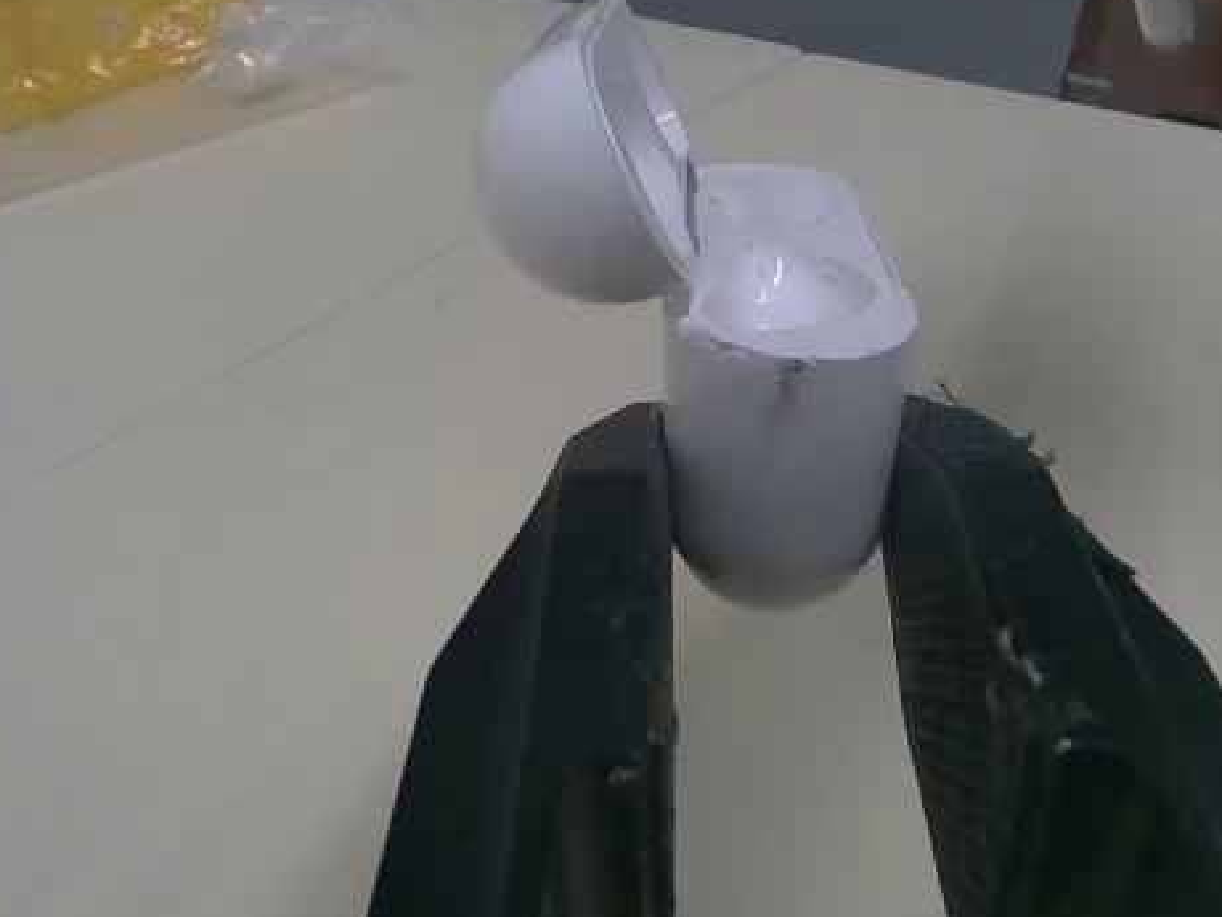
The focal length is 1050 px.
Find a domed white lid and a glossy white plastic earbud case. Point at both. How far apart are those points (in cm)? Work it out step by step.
Domed white lid: at (587, 176), depth ≈ 7.8 cm
Glossy white plastic earbud case: at (791, 322), depth ≈ 8.0 cm
Offset in the image plane ≈ 1.9 cm
Depth offset = 8.0 - 7.8 = 0.2 cm
Total distance = √(offset in the image plane² + depth offset²) = √(1.9² + 0.2²) = 1.9 cm
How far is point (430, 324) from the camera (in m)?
0.320
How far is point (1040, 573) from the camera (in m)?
0.067
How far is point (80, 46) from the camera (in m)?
0.456
